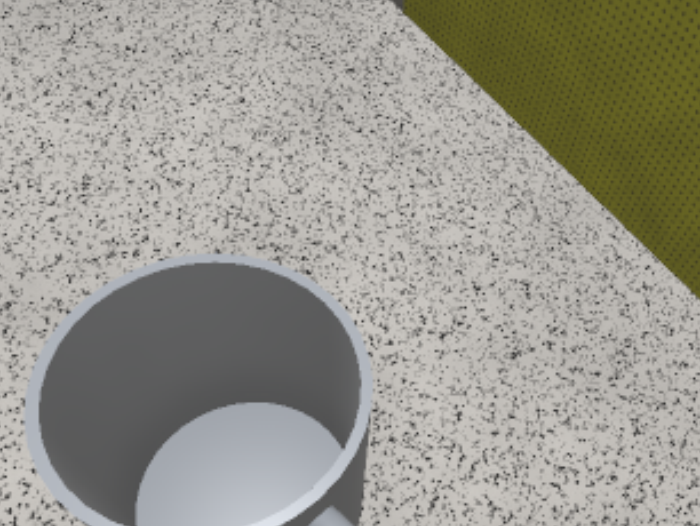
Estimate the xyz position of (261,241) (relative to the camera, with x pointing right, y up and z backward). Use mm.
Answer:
(-37, 8, -329)

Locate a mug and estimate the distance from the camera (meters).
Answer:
[218,433], 0.272 meters

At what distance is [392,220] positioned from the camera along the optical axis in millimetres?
338

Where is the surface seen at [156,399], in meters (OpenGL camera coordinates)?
(-0.063, -0.047, -0.247)

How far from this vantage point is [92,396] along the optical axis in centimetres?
21.2

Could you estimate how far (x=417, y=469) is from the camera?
10.51 inches

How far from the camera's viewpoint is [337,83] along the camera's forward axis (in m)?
0.390

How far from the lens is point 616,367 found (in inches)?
11.58

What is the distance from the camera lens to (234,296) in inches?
8.58

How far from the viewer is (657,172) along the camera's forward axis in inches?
26.98

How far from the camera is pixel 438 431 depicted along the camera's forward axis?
27.6cm
